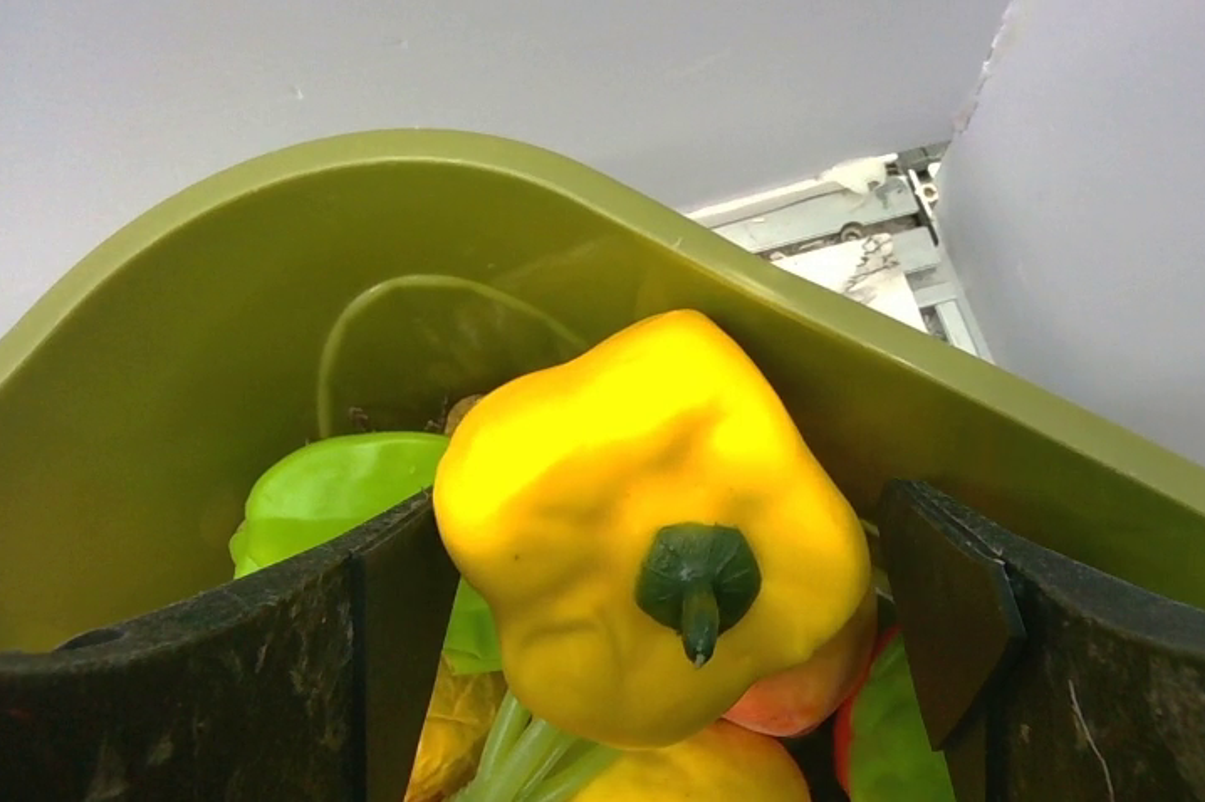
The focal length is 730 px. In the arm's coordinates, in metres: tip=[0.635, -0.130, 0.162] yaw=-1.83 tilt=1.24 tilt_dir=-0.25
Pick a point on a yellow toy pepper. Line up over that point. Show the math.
Yellow toy pepper: at (579, 450)
Going straight down, the gripper lands at: (675, 493)
Gap right in the picture ≈ -0.013 m
Gap up in the picture ≈ -0.002 m
Picture right, in the arm's axes = (cos(yaw), sin(yaw)) = (cos(-1.83), sin(-1.83)) = (-0.256, -0.967)
Picture up, in the arm's axes = (-sin(yaw), cos(yaw)) = (0.967, -0.256)
Move = gap right × picture right + gap up × picture up = -0.013 × (-0.256, -0.967) + (-0.002) × (0.967, -0.256) = (0.001, 0.013) m
New position = tip + move = (0.635, -0.130) + (0.001, 0.013) = (0.636, -0.117) m
Length of the move = √(0.001² + 0.013²) = 0.013 m
Lined up already (within 0.02 m)? 0.013 < 0.02, so yes
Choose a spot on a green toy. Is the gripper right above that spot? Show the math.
Green toy: at (328, 484)
Going straight down, the gripper lands at: (675, 493)
Gap right in the picture ≈ -0.081 m
Gap up in the picture ≈ 0.008 m
Picture right, in the arm's axes = (cos(yaw), sin(yaw)) = (cos(-1.83), sin(-1.83)) = (-0.256, -0.967)
Picture up, in the arm's axes = (-sin(yaw), cos(yaw)) = (0.967, -0.256)
Move = gap right × picture right + gap up × picture up = -0.081 × (-0.256, -0.967) + 0.008 × (0.967, -0.256) = (0.028, 0.076) m
New position = tip + move = (0.635, -0.130) + (0.028, 0.076) = (0.663, -0.054) m
Length of the move = √(0.028² + 0.076²) = 0.081 m
Lined up (within 0.02 m)? 0.081 ≥ 0.02, so no
